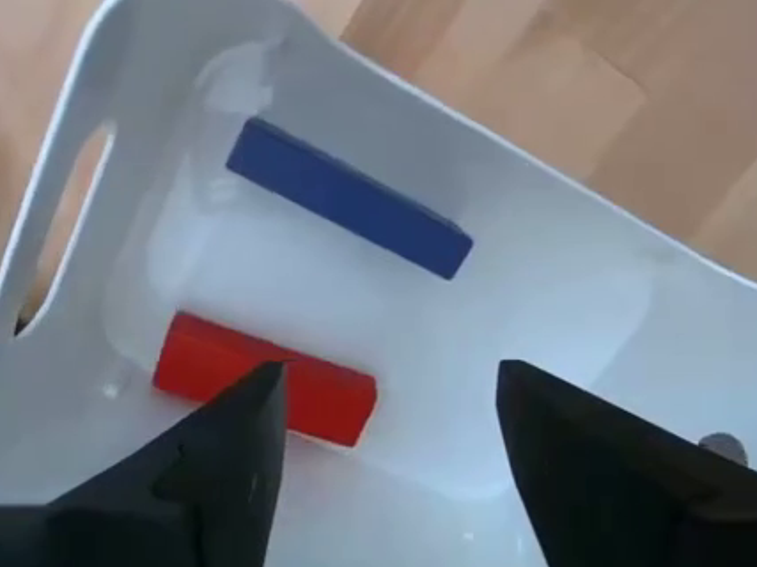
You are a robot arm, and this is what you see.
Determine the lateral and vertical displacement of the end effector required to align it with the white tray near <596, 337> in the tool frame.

8.8 cm right, 3.5 cm down

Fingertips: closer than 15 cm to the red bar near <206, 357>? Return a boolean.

true

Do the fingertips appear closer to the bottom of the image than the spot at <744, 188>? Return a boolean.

true

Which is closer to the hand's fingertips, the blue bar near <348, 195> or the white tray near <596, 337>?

blue bar

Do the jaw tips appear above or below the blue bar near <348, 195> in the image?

below

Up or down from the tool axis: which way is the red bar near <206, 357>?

down

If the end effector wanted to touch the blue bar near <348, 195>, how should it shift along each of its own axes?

0.6 cm left, 2.1 cm up, 8.7 cm forward

